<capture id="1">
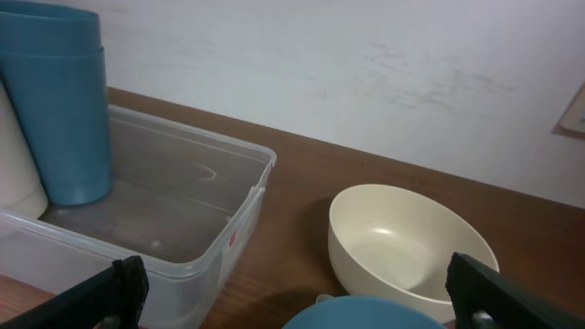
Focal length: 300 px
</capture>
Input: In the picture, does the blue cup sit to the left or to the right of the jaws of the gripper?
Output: Left.
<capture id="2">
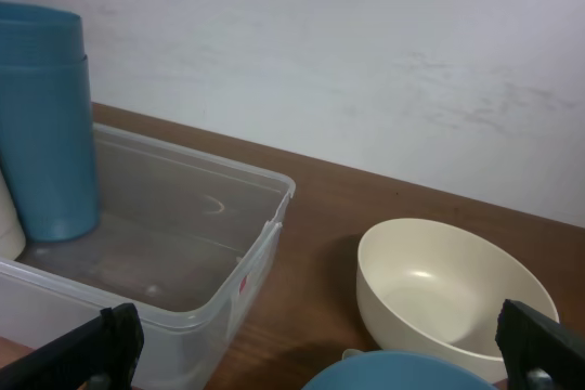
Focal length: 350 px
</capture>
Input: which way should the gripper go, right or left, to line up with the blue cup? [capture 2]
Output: Left.
